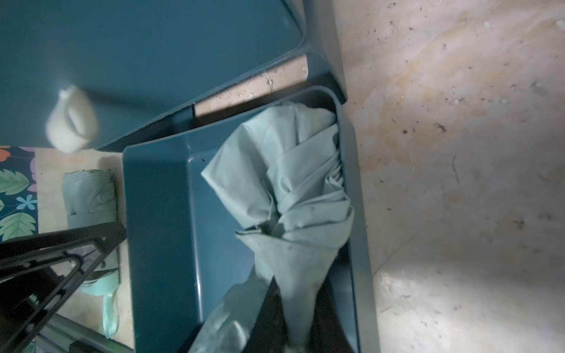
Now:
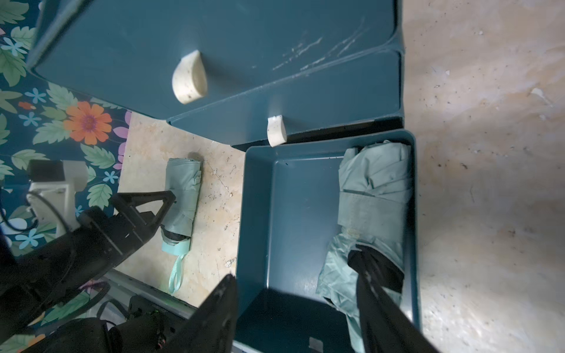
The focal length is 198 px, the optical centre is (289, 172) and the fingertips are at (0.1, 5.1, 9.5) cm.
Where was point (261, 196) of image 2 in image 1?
[171, 212]
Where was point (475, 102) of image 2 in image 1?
[451, 19]
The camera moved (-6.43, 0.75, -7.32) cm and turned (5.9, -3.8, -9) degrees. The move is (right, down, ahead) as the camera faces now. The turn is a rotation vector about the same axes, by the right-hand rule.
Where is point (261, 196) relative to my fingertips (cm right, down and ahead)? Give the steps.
Match in image 1: (171, 212)
Lens distortion: small
With the camera's turn undone = (171, 212) rotated by (-5.9, 3.8, 9) degrees = (180, 214)
Parallax in x = 180 - 261 = -81 px
Pixels from centre = 180 - 289 = -109 px
Depth = (focal length · move right - pixels from centre · move ahead) / parallax = (198 · (-6.43) - (-109) · (-7.32)) / (-81) = (-1273.14 - 797.88) / (-81) = -2071.02 / (-81) = 25.6 cm
Right of the camera ≈ -3.6 cm
Down from the camera ≈ 2.9 cm
From the fingertips = (right, down, depth) - fingertips = (-3.6, 2.9, 25.6) - (0.1, 5.1, 9.5) = (-3.7, -2.2, 16.1) cm
Between the fingers? no
